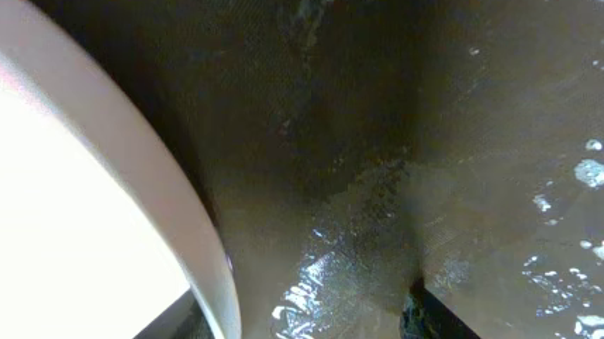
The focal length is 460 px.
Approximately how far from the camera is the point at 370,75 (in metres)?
0.07

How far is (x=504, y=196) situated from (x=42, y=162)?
0.09 meters

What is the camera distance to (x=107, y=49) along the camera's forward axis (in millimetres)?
81

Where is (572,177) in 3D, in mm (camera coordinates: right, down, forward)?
(42, 1, 70)

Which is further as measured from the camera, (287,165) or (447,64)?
(287,165)

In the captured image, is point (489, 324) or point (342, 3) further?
point (489, 324)

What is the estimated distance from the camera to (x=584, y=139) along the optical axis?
66 mm

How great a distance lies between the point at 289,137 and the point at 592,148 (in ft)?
0.16

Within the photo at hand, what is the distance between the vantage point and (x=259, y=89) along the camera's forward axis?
7.9 cm

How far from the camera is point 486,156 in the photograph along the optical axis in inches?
2.87

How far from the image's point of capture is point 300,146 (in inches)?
3.29

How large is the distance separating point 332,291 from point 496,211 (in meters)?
0.04

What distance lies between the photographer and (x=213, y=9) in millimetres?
73

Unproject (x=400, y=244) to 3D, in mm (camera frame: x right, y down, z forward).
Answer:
(19, 14, 89)

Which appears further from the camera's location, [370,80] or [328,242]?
[328,242]

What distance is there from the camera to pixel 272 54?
0.07 m

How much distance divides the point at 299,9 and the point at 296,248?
52 millimetres

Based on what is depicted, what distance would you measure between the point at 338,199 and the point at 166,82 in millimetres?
39

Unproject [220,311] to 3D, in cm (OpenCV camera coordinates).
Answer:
(-1.6, 2.7, 8.9)

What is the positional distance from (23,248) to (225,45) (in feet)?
0.26

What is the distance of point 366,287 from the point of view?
0.10 metres
